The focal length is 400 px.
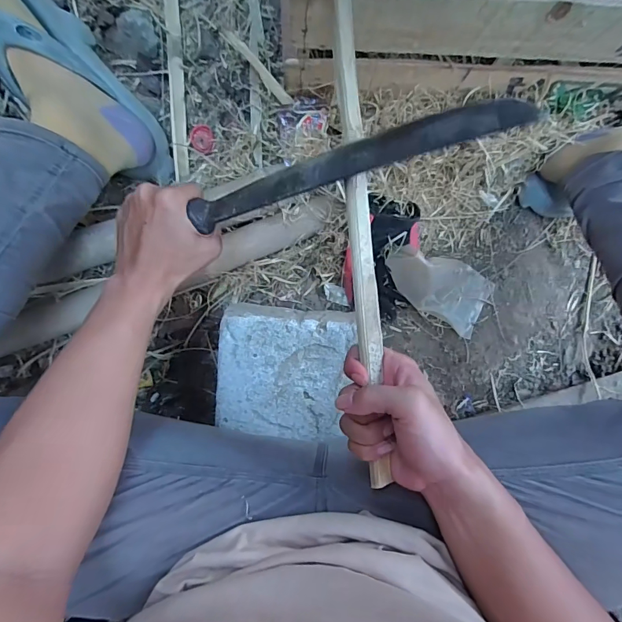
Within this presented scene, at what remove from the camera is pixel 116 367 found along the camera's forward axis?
327 mm

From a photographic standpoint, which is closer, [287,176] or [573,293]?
[287,176]

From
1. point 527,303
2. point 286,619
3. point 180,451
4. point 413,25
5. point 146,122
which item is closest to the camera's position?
point 286,619

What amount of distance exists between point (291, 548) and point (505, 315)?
1.519 feet

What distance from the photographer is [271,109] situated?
543 mm

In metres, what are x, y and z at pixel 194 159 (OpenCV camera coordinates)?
(-0.163, -0.210, 0.583)

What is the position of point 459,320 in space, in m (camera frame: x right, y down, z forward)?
(0.220, 0.016, 0.579)

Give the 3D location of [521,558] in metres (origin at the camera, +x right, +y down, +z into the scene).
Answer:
(0.148, 0.175, 0.266)

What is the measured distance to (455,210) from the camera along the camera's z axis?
55.6 centimetres

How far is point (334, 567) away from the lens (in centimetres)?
28.7

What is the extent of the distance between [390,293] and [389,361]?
0.25 metres

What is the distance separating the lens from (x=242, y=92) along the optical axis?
565 mm

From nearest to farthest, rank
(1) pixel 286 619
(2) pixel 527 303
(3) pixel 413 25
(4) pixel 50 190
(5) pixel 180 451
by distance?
(1) pixel 286 619 < (5) pixel 180 451 < (3) pixel 413 25 < (4) pixel 50 190 < (2) pixel 527 303

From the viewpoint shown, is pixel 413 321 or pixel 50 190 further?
pixel 413 321

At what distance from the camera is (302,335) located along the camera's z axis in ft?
1.55

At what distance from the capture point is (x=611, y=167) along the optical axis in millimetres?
466

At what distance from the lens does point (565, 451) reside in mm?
309

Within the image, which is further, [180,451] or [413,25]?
[413,25]

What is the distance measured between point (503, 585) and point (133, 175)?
1.982 feet

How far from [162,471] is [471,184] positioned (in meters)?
0.51

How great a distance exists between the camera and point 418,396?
26.3 cm

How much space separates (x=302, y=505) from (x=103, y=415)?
6.94 inches

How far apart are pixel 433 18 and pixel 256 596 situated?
50.4 centimetres
